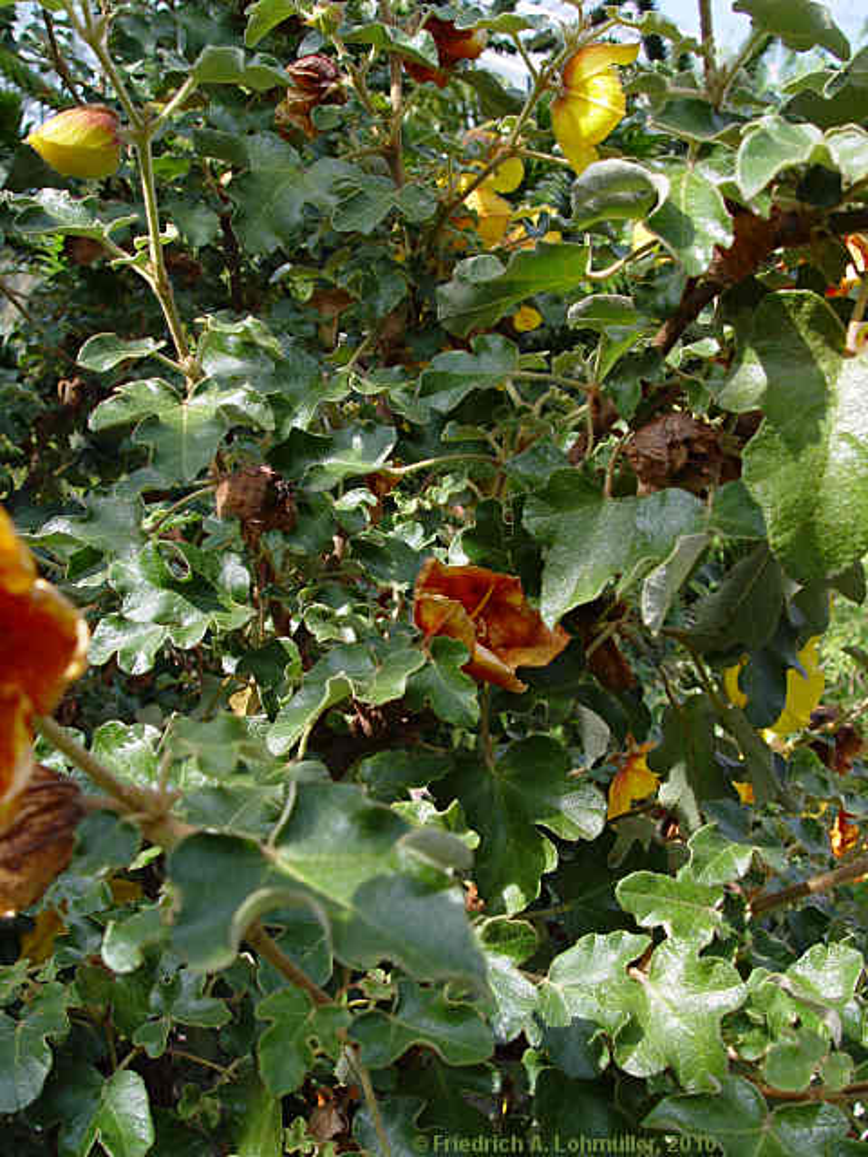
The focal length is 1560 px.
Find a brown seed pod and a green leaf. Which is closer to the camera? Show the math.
Brown seed pod: pixel (310, 91), depth: about 54.7 cm
Green leaf: pixel (333, 884), depth: about 29.1 cm
Comparison: 29.1 < 54.7
Answer: green leaf
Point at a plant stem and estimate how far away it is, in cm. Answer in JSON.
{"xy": [158, 253], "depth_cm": 42.6}
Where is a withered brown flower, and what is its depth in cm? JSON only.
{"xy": [485, 620], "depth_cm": 44.9}
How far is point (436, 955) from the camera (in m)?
0.281
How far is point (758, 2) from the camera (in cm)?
40.2
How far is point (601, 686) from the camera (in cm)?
48.1
